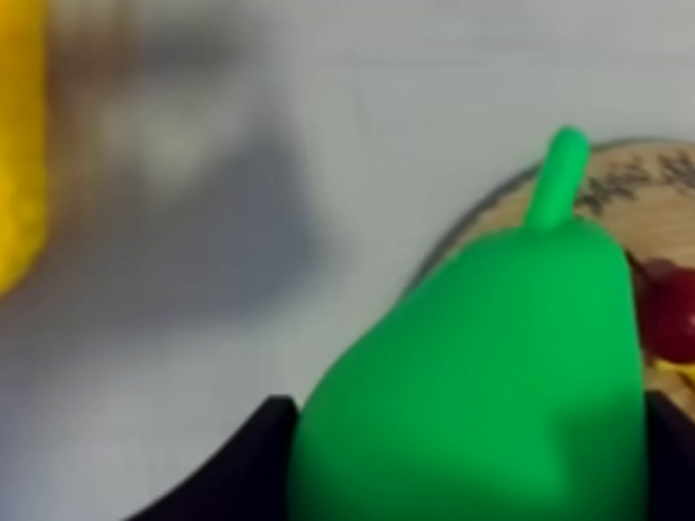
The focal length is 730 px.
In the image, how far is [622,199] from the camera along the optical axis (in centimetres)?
36.6

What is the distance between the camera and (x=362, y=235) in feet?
1.23

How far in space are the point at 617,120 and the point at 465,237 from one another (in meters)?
0.11

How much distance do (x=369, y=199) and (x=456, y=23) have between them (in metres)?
0.10

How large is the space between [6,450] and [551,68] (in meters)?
0.37

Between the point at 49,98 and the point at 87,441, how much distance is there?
7.24 inches

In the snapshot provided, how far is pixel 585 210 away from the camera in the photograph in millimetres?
366

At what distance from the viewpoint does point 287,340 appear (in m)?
0.37

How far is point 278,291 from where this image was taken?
1.224 ft

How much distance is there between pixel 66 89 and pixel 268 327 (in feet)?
0.55

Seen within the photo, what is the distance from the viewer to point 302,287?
37.4 centimetres

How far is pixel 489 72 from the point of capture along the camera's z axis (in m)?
0.37

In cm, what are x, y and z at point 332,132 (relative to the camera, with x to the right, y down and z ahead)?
(-0.8, -6.6, 37.0)

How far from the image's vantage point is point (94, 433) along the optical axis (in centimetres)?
37.1

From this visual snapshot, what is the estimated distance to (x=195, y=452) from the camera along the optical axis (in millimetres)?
374

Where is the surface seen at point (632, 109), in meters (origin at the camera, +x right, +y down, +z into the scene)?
(0.157, -0.086, 0.376)

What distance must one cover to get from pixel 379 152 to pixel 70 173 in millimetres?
164

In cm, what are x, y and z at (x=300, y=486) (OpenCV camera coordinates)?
(-0.9, 3.8, 11.9)
